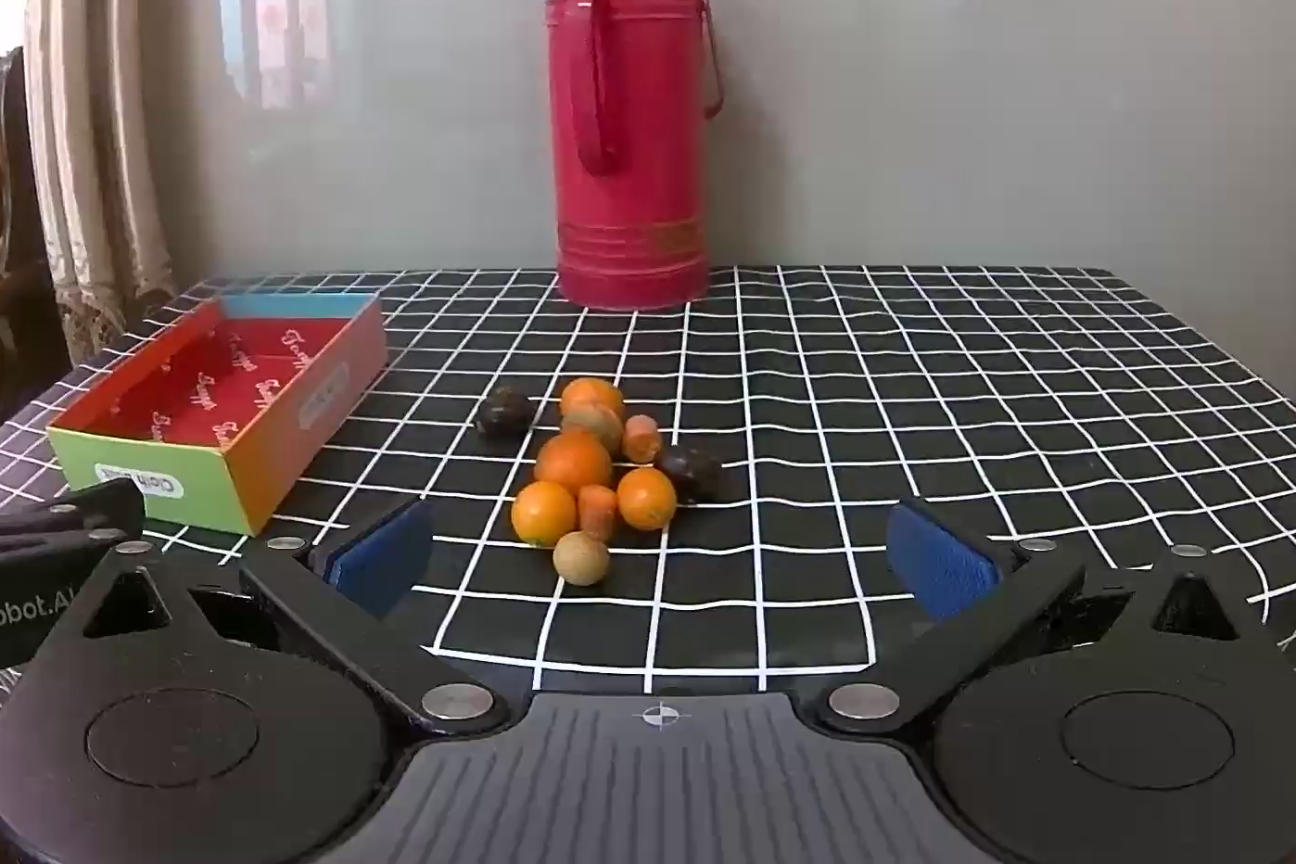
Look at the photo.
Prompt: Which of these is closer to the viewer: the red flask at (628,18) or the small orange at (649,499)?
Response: the small orange

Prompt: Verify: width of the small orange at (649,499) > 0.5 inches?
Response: yes

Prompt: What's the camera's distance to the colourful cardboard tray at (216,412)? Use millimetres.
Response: about 437 millimetres

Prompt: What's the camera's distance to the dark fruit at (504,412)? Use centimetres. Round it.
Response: about 42 centimetres

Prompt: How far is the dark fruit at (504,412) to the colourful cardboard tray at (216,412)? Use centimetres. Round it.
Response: about 23 centimetres

